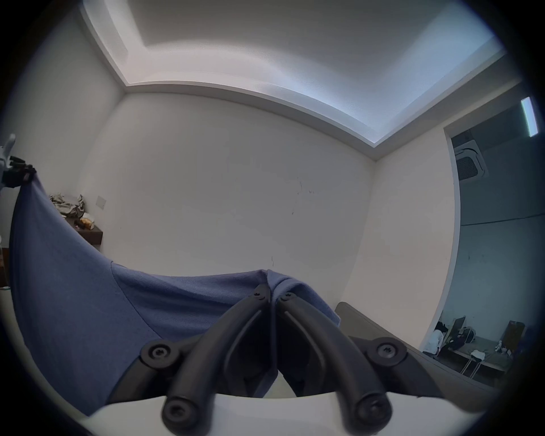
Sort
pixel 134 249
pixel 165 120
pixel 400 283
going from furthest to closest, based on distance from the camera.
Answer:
pixel 165 120, pixel 134 249, pixel 400 283

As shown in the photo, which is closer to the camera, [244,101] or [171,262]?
[171,262]

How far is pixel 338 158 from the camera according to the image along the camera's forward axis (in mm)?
1310

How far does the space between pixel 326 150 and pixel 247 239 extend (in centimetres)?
101.3

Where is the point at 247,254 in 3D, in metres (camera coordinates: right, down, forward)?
(-0.178, 0.260, 1.147)

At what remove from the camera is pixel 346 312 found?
0.999m

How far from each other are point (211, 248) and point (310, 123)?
134.2 centimetres

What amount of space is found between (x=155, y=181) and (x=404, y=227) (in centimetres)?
191.3

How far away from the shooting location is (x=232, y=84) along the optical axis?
118.6 centimetres

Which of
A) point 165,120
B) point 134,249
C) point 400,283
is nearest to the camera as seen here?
point 400,283

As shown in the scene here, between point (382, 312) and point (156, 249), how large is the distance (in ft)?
5.492

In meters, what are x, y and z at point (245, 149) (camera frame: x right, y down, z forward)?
(-0.212, -0.562, 1.224)

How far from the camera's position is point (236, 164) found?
3.949ft

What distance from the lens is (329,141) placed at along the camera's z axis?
131.9cm

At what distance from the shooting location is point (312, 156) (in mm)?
1283

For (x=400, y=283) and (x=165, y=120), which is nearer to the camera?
(x=400, y=283)

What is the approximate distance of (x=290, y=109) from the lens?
3.912 feet

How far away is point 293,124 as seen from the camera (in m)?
1.298

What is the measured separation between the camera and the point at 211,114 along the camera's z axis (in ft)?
4.015

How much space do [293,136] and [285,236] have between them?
85.8cm

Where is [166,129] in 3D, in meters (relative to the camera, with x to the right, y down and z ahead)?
(-0.996, -0.842, 1.162)

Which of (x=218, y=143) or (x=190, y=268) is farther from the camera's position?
(x=218, y=143)

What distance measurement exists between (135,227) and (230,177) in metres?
0.939
